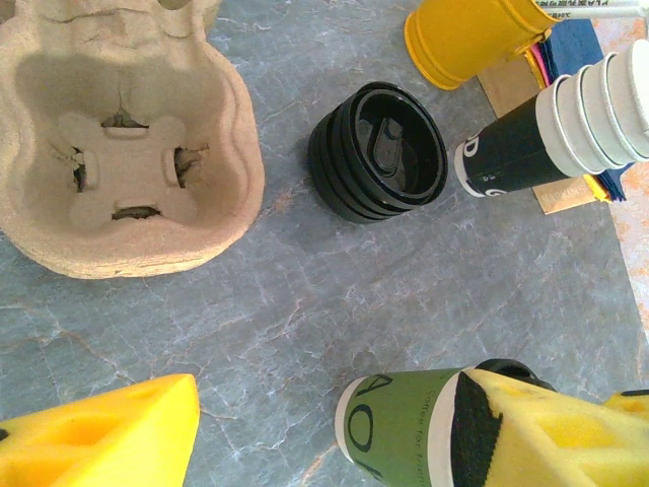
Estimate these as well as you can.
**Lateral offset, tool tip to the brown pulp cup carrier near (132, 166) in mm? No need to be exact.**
left by 97 mm

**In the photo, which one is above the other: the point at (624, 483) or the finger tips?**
the finger tips

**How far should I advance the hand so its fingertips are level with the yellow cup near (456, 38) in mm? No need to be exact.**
about 350 mm

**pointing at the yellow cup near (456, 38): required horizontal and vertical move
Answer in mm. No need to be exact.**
right by 122 mm / up by 84 mm

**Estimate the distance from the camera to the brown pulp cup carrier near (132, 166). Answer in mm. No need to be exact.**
about 199 mm

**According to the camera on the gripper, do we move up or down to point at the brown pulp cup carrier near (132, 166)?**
up

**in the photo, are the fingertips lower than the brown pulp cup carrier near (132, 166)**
yes

